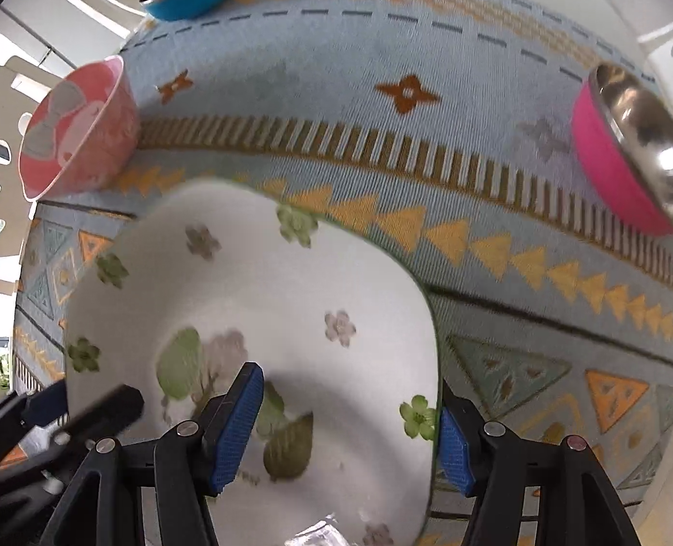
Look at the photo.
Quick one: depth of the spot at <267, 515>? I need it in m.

0.113

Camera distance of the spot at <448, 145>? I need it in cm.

16.0

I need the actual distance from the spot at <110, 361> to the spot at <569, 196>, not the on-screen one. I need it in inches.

11.5

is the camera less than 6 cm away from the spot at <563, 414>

No.

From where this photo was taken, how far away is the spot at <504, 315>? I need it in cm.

14.1

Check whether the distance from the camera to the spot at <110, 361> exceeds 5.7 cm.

Yes.

